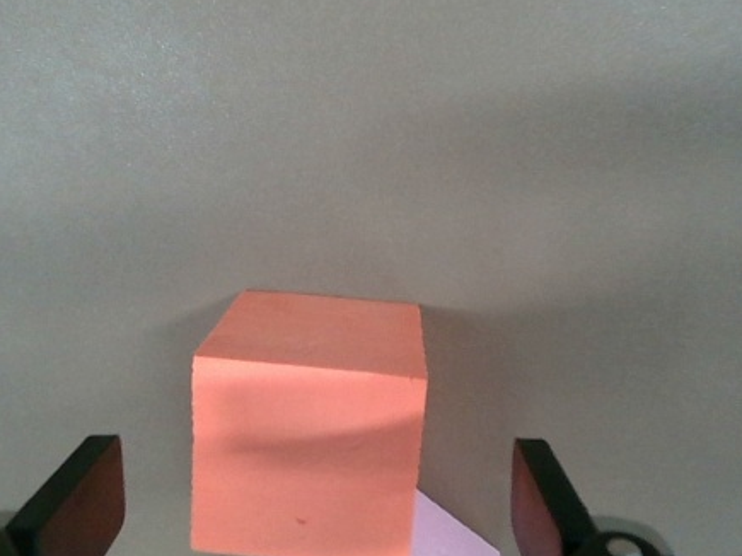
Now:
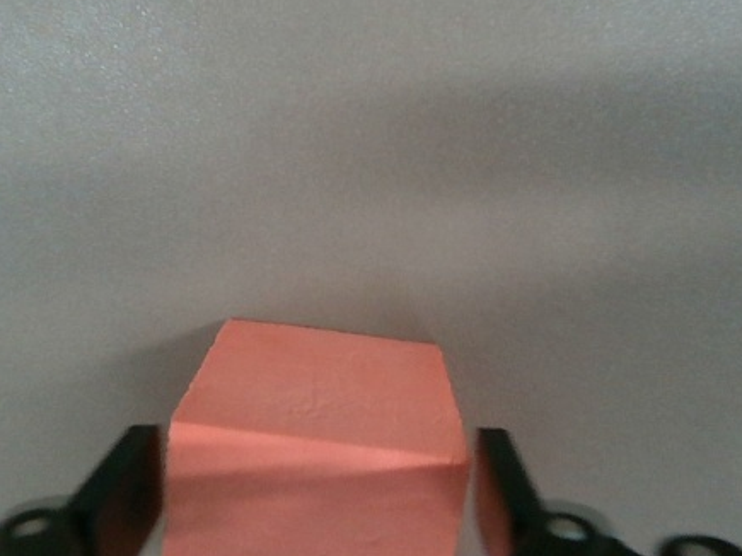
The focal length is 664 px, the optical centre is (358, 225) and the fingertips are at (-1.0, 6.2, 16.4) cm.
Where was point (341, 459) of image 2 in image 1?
[323, 384]
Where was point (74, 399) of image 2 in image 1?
[122, 363]
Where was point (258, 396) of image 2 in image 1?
[262, 342]
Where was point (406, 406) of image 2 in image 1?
[381, 346]
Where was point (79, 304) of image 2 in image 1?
[123, 284]
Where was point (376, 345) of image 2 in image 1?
[363, 305]
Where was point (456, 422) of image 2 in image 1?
[420, 358]
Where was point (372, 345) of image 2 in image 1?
[360, 305]
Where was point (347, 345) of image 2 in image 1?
[338, 306]
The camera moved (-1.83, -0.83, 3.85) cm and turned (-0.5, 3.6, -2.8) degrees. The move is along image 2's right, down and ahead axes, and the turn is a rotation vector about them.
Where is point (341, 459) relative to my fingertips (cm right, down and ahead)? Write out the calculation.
Same point in image 1: (323, 384)
Lens distortion: small
Without the rotation = (323, 384) rotated by (0.5, -3.6, 2.8) degrees = (273, 376)
Parallax in y = 376 - 459 = -83 px
Pixels from centre = 376 - 225 = 151 px
Depth = (focal length · move down - pixels from centre · move ahead) / parallax = (664 · (-0.83) - 151 · 3.85) / (-83) = (-551.12 - 581.35) / (-83) = -1132.47 / (-83) = 13.6 cm
Right of the camera = (x - centre x) · depth / focal length = (341 - 358) · 13.6 / 664 = -0.3 cm
Down from the camera = (y - centre y) · depth / focal length = (459 - 225) · 13.6 / 664 = 4.8 cm
Offset = (right, down, depth) - fingertips = (-0.3, 4.8, 13.6) - (-1.0, 6.2, 16.4) = (0.7, -1.4, -2.8) cm
Between the fingers? maybe
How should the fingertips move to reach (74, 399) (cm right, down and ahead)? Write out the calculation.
Same point in image 1: (122, 363)
Lens distortion: small
Without the rotation = (122, 363) rotated by (0.5, -3.6, 2.8) degrees = (68, 347)
Parallax in y = 347 - 399 = -52 px
Pixels from centre = 347 - 225 = 122 px
Depth = (focal length · move down - pixels from centre · move ahead) / parallax = (664 · (-0.83) - 122 · 3.85) / (-52) = (-551.12 - 469.7) / (-52) = -1020.82 / (-52) = 19.6 cm
Right of the camera = (x - centre x) · depth / focal length = (74 - 358) · 19.6 / 664 = -8.4 cm
Down from the camera = (y - centre y) · depth / focal length = (399 - 225) · 19.6 / 664 = 5.1 cm
Offset = (right, down, depth) - fingertips = (-8.4, 5.1, 19.6) - (-1.0, 6.2, 16.4) = (-7.4, -1.1, 3.2) cm
Between the fingers? no
